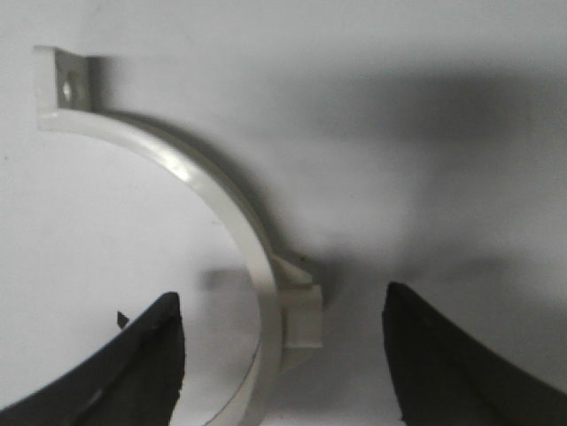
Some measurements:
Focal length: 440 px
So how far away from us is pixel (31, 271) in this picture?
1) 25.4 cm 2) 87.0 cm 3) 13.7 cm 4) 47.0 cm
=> 3)
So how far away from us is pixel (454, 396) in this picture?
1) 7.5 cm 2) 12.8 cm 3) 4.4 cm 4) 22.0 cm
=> 1)
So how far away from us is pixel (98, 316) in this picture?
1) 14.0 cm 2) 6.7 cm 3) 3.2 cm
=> 1)
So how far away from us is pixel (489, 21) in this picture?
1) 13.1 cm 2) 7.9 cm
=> 1)
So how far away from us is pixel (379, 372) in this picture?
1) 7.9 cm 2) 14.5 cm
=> 2)
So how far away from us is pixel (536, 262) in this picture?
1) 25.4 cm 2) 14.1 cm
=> 2)
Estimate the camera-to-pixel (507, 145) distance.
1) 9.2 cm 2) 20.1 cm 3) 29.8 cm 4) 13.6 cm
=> 4)
